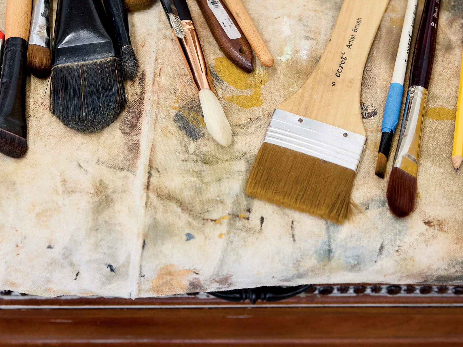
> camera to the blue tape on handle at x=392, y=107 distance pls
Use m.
The blue tape on handle at x=392, y=107 sits about 0.573 metres away.
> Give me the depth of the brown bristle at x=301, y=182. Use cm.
54.6 centimetres, roughly.
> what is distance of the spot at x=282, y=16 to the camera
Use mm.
I'd say 636 millimetres.
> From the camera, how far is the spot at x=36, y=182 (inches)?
Somewhere near 22.1 inches.
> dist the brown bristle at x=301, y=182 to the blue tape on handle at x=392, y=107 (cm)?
About 9.1 centimetres apart.
